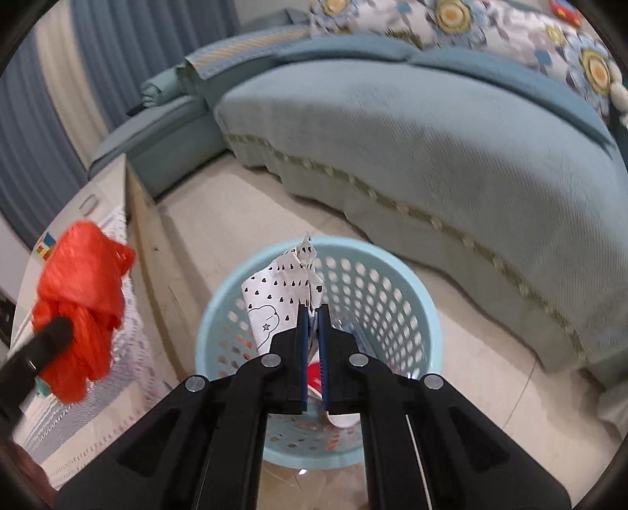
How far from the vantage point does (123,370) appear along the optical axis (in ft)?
0.546

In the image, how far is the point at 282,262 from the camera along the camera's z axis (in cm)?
15.3

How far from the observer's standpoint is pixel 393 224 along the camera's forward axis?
0.565 meters

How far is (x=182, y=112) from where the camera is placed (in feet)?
3.008

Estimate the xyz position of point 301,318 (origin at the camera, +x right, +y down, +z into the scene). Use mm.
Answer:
(-6, 29, 108)

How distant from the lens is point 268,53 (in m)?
0.831

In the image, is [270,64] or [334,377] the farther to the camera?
[270,64]

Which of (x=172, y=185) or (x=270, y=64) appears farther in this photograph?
(x=172, y=185)

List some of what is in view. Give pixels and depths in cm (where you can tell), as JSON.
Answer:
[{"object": "white patterned wrapper", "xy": [275, 294], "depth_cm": 14.7}, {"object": "blue sofa", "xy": [451, 130], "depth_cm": 31.9}, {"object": "light-blue basket", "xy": [428, 310], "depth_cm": 22.8}, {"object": "red scrap", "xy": [316, 377]}]

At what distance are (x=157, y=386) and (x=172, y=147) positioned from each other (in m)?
1.220

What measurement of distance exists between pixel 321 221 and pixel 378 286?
0.520 metres

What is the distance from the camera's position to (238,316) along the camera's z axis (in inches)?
12.13

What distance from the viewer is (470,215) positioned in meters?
0.385

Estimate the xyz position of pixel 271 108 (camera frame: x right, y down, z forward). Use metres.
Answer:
(-0.124, -0.435, 0.619)

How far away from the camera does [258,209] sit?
90.6cm

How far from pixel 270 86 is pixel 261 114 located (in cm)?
10.2

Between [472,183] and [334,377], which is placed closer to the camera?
[334,377]

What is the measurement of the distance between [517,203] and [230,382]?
0.436 metres
